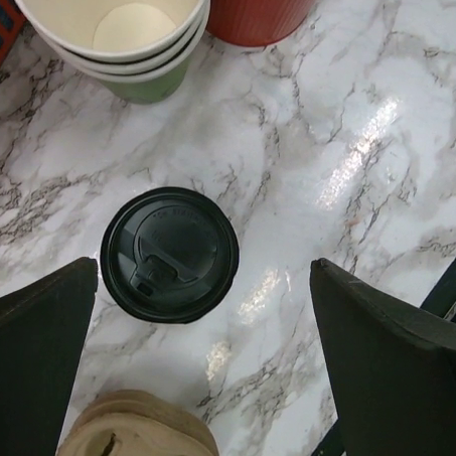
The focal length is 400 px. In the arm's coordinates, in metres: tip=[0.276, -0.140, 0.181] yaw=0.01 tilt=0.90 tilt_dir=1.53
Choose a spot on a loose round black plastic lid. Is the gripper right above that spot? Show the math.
Loose round black plastic lid: pixel (169, 255)
Spot straight below the gripper: (198, 249)
Gap right in the picture ≈ -0.020 m
Gap up in the picture ≈ -0.004 m
Picture right, in the arm's axes = (cos(yaw), sin(yaw)) = (cos(0.01), sin(0.01)) = (1.000, 0.010)
Picture up, in the arm's axes = (-sin(yaw), cos(yaw)) = (-0.010, 1.000)
Move = gap right × picture right + gap up × picture up = -0.020 × (1.000, 0.010) + (-0.004) × (-0.010, 1.000) = (-0.020, -0.004) m
Goal = tip + move = (0.276, -0.140) + (-0.020, -0.004) = (0.256, -0.144) m
Length of the move = √((-0.020)² + (-0.004)²) = 0.02040 m
Lined up (within 0.02 m)? 0.02040 ≥ 0.02, so no
